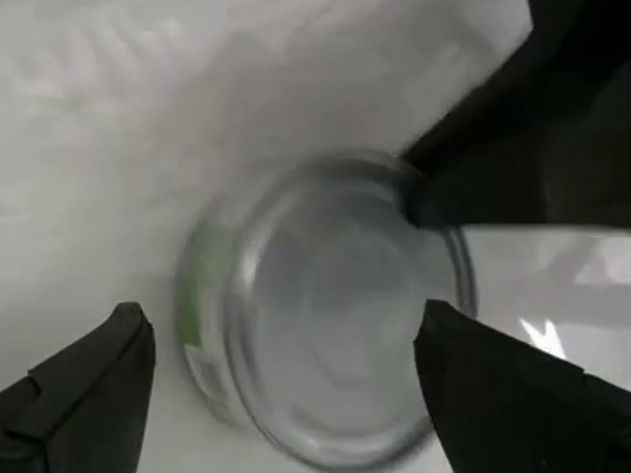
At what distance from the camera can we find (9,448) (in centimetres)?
5.3

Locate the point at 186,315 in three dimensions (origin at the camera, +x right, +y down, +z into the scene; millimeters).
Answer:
(-35, 21, 147)

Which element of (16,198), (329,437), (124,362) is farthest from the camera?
(329,437)

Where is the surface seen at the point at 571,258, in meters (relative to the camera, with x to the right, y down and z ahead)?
(0.111, 0.010, 0.264)

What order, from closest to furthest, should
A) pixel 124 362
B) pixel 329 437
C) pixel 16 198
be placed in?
pixel 124 362
pixel 16 198
pixel 329 437

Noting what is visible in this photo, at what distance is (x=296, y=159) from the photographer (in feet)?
0.579

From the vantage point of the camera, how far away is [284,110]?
175mm

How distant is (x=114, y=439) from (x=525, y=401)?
5.6 cm

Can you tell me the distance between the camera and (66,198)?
132mm

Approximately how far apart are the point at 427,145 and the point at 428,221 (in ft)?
0.090

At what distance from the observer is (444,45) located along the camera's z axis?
22.1 cm

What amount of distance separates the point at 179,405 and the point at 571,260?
19.1 cm

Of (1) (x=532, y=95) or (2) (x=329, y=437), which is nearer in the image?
(2) (x=329, y=437)

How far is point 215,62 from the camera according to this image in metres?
0.161

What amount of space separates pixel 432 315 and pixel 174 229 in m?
0.077

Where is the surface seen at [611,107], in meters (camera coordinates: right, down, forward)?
(0.069, -0.031, 0.143)

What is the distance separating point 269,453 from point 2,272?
92 mm

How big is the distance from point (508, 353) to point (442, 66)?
15.8cm

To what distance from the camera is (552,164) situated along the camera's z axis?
0.501ft

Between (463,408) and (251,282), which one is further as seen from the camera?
(251,282)

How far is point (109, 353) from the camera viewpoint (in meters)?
0.078

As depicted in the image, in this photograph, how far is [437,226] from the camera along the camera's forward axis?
17.3 centimetres

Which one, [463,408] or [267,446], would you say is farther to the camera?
[267,446]
